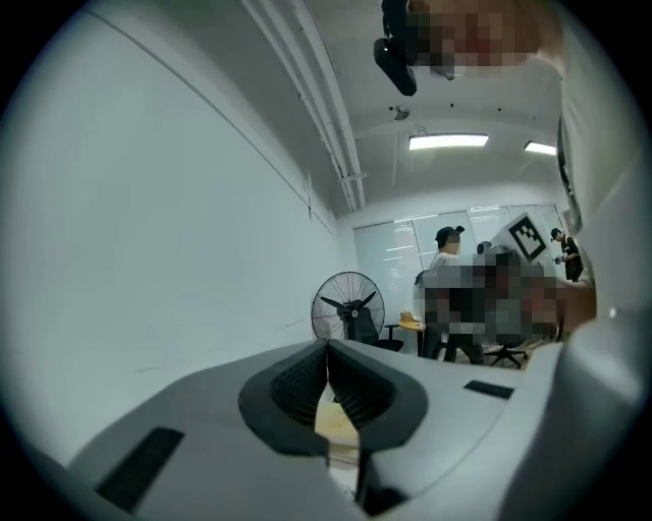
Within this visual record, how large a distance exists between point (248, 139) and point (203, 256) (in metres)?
0.78

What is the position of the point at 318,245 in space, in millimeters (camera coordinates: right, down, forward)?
(-84, -183, 1708)

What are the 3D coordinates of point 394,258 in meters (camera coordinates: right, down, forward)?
(1.187, -0.053, 2.520)

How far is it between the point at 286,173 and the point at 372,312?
1549 mm

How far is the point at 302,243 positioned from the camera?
1312 mm

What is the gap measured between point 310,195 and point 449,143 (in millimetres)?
1958

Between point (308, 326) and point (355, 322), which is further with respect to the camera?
point (355, 322)

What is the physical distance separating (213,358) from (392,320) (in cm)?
254.7

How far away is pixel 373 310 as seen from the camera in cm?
149.2

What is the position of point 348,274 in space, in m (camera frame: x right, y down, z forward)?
(0.221, 0.118, 1.462)

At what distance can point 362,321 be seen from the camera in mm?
1460

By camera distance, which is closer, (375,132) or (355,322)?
(355,322)

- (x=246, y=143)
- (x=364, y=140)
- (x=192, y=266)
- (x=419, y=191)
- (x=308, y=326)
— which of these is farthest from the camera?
(x=419, y=191)

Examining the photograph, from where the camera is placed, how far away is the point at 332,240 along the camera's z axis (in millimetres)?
2391

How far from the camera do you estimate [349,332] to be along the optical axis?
1.39 metres

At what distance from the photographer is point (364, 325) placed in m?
1.45

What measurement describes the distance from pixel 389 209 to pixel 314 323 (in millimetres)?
2456

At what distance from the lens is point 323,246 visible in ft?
6.19

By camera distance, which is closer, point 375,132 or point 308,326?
point 308,326

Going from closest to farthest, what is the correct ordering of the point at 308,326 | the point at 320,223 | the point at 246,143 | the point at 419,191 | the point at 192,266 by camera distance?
the point at 192,266 → the point at 246,143 → the point at 308,326 → the point at 320,223 → the point at 419,191

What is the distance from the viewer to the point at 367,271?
2636 millimetres

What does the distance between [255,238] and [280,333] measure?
55.3 cm

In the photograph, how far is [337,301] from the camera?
1408 mm
